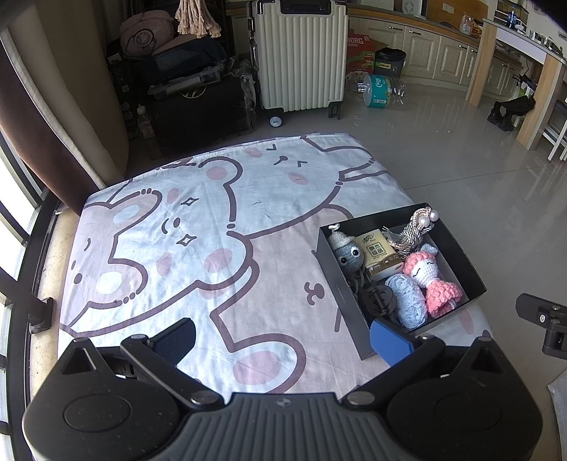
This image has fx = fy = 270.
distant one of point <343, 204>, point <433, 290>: Point <343, 204>
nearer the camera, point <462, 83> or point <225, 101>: Point <225, 101>
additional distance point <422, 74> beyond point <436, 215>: 97.9 cm
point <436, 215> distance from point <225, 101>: 78.1 cm
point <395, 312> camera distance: 32.5 cm
